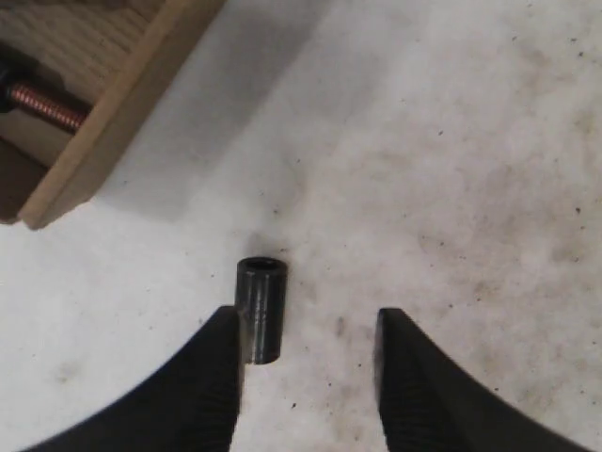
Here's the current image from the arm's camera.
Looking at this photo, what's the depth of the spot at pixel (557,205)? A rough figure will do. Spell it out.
Seventeen centimetres
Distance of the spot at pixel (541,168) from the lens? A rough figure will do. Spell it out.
Sixteen centimetres
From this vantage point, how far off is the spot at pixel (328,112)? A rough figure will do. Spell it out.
Sixteen centimetres
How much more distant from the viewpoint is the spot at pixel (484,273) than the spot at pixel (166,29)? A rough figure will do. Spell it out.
Six centimetres
